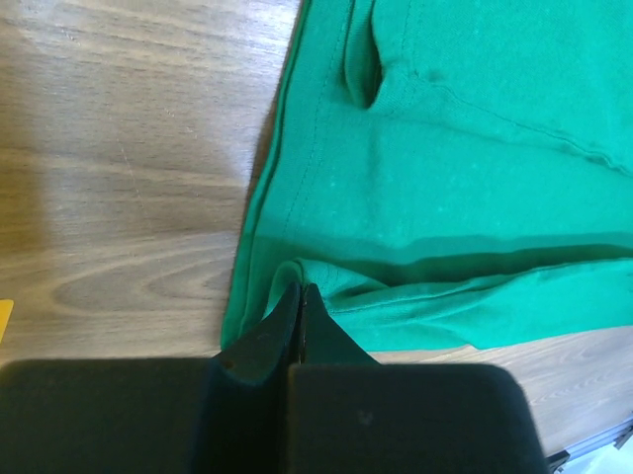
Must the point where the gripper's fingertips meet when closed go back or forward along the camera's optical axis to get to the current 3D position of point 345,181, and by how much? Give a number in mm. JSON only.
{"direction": "forward", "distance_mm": 21}

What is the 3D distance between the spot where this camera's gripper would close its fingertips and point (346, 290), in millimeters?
51

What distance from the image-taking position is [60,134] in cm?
12.0

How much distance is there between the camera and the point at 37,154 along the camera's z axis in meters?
0.12

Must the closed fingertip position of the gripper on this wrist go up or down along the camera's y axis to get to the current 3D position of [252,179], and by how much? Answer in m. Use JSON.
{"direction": "up", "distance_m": 0.042}

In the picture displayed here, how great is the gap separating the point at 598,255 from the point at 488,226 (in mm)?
133

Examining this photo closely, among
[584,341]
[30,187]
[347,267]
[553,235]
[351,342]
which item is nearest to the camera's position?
[351,342]

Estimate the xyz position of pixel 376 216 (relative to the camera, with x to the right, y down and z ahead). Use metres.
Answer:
(0.028, -0.012, 0.188)

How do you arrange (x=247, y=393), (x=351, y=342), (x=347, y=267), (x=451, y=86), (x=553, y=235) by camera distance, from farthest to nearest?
(x=553, y=235), (x=347, y=267), (x=451, y=86), (x=351, y=342), (x=247, y=393)

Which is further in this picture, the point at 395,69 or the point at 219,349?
the point at 219,349

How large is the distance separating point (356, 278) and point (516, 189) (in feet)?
0.37

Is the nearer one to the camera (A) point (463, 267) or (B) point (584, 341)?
(A) point (463, 267)

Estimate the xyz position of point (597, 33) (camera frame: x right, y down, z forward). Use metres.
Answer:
(0.135, -0.102, 0.186)

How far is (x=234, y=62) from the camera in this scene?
0.13 metres

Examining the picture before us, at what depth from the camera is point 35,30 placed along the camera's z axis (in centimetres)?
10.5

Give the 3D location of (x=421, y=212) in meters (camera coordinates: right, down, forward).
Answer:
(0.053, -0.015, 0.200)

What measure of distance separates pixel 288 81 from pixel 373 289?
0.11 m

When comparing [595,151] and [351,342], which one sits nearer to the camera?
[351,342]

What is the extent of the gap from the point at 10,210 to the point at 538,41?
0.22 m

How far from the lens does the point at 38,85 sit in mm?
112

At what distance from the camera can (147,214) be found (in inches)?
5.72

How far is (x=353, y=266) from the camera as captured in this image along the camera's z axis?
198 millimetres

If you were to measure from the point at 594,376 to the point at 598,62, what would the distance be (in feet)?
1.53

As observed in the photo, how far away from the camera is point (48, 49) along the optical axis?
0.356 ft

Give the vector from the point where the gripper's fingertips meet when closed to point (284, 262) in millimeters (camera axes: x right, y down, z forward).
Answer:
(-10, -7, 28)

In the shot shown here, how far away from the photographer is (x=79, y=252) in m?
0.14
